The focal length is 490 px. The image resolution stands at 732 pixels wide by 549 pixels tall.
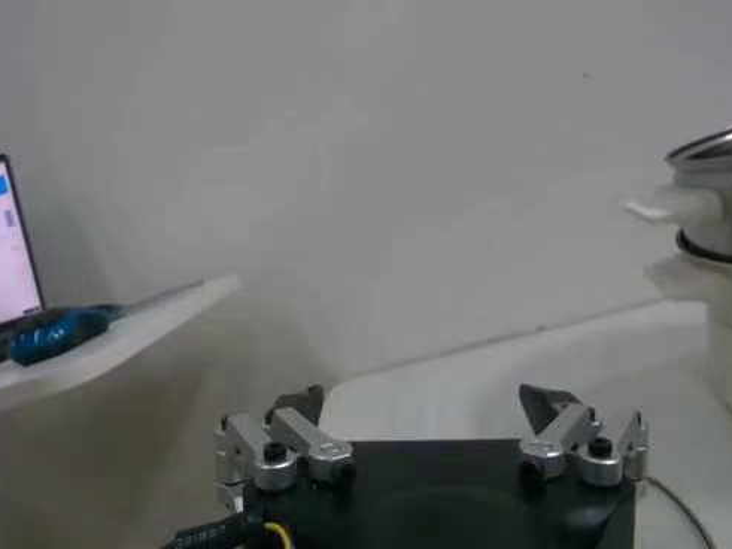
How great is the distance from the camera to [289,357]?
0.777m

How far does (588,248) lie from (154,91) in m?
0.665

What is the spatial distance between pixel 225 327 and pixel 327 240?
0.718ft

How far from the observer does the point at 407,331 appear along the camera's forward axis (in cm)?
73.4

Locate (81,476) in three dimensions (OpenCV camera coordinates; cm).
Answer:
(-50.6, 36.0, 89.5)

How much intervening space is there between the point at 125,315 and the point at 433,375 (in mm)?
389

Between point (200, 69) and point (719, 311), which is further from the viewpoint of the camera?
point (200, 69)

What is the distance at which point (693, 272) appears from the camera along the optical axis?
0.352 m

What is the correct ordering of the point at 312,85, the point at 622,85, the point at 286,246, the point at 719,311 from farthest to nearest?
the point at 286,246
the point at 312,85
the point at 622,85
the point at 719,311

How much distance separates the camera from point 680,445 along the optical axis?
37.2cm

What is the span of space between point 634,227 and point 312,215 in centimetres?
45.2

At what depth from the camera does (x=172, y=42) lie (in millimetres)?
718

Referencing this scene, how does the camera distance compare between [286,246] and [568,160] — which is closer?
[568,160]

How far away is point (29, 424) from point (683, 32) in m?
1.188

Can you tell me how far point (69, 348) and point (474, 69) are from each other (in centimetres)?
56.6

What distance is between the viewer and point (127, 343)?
0.429 meters

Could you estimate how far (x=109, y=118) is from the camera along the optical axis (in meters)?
0.759

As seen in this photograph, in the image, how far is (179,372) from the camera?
0.818 meters

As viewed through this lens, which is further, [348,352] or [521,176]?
[348,352]

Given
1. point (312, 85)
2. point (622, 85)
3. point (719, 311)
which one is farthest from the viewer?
point (312, 85)

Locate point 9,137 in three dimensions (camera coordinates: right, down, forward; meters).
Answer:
(-0.557, -0.213, 0.799)

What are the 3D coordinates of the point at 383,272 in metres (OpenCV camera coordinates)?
(0.027, -0.003, 0.722)

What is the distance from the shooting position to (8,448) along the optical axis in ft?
3.005
